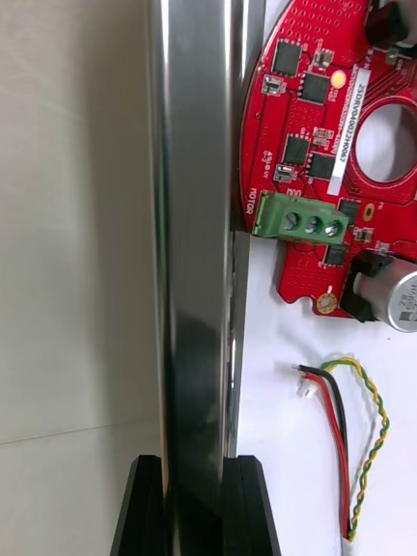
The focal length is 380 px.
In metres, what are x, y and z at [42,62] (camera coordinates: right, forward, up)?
(-0.040, 0.090, 0.052)

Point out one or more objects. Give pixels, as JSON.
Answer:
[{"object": "round red circuit board", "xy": [313, 138]}]

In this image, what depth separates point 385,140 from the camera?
12.0cm

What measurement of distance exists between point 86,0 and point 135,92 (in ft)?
0.07

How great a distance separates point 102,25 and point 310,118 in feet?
0.20

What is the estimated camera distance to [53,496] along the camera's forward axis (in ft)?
0.43

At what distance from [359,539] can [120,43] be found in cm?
23.9

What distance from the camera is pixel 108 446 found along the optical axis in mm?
132

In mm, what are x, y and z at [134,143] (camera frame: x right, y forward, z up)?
(-20, 103, 36)

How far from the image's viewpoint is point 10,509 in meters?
0.13

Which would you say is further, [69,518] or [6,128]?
[69,518]

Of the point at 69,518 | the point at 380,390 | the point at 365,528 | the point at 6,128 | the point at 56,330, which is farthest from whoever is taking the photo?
the point at 365,528

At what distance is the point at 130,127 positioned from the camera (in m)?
0.10

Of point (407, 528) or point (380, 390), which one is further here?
point (407, 528)

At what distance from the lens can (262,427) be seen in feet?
0.49

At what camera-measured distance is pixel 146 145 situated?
4.09 inches

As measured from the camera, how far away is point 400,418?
17.2 cm
